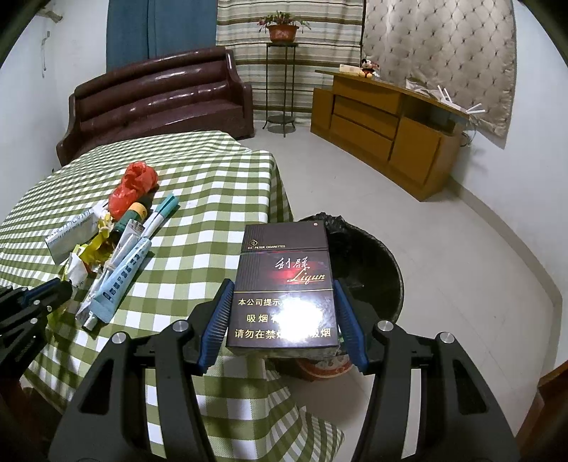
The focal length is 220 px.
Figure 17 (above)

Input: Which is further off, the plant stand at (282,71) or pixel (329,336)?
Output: plant stand at (282,71)
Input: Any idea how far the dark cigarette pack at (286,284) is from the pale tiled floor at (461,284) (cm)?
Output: 116.0
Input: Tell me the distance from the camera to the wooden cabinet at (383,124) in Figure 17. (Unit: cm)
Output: 128.8
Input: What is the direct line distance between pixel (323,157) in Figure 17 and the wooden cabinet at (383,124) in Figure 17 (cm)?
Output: 54.6
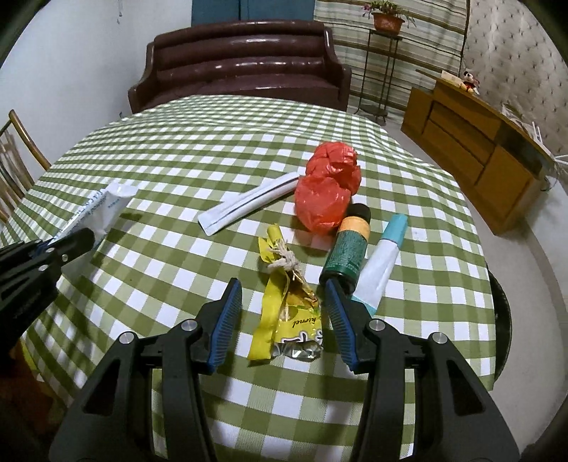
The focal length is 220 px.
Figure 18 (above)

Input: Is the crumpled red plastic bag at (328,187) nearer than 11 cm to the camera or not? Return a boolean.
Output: false
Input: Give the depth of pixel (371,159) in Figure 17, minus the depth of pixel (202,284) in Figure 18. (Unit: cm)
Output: 138.6
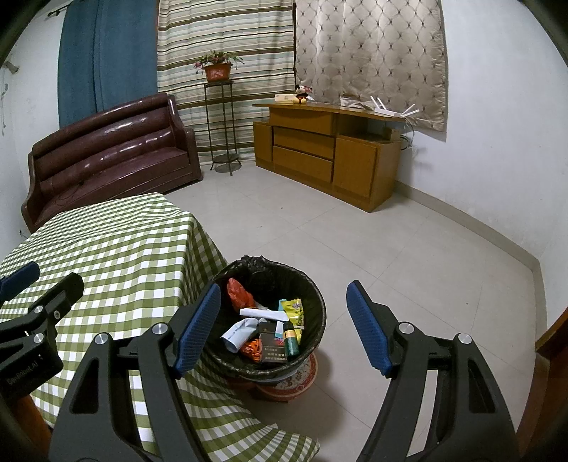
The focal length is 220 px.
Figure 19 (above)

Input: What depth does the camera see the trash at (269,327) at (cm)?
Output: 37.0
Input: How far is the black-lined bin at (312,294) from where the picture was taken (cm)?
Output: 37.7
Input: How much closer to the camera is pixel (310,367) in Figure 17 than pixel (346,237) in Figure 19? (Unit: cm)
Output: 85.6
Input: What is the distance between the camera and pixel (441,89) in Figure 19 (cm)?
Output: 100.8
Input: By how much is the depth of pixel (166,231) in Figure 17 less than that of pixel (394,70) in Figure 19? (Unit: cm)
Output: 99.2
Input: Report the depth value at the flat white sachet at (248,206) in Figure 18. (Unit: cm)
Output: 17.4
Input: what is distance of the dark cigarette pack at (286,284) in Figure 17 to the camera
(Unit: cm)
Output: 11.1
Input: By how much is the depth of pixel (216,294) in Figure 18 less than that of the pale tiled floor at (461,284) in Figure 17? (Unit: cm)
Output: 68.0
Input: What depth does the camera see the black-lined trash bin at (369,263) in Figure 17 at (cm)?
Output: 35.6
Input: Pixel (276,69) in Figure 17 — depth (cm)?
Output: 173.0
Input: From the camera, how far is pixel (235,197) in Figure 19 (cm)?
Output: 169.3
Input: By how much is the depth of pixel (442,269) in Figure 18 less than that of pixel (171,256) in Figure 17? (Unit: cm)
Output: 4.0
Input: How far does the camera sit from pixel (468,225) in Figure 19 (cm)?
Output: 130.1
